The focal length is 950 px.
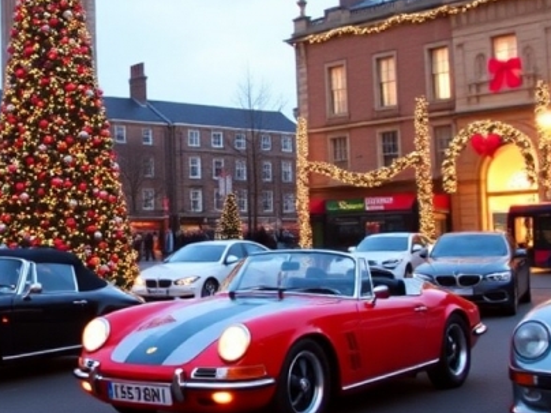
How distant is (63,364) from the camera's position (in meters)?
10.9

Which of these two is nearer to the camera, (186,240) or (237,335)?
(237,335)

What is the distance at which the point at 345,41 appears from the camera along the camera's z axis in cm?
4361

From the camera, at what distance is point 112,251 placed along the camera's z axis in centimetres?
1880

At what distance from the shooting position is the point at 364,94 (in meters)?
42.9

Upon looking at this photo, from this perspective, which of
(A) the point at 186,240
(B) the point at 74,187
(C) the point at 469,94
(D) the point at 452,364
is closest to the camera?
(D) the point at 452,364

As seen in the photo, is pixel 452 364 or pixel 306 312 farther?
pixel 452 364

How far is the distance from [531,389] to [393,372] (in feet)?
6.66

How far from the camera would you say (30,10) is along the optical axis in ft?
61.8

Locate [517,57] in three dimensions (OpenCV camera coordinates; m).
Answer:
(9.37, -5.81, 38.14)

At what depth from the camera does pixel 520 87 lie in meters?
38.0

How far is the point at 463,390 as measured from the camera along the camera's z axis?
882 cm

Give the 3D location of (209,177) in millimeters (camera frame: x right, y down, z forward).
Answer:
(-5022, -2166, 71419)

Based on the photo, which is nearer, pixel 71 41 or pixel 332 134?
pixel 71 41

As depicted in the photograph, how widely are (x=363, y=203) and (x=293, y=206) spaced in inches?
1391

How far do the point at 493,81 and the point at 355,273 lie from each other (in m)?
32.1

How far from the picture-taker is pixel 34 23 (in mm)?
18718

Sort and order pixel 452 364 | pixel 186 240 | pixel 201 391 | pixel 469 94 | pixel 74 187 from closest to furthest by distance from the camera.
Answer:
pixel 201 391, pixel 452 364, pixel 74 187, pixel 469 94, pixel 186 240

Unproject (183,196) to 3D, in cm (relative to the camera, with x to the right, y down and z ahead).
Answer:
(-679, -70, 6942)

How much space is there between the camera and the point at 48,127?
725 inches

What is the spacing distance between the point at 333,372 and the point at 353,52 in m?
37.2

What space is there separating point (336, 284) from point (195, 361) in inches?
72.4

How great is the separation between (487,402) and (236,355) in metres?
2.84
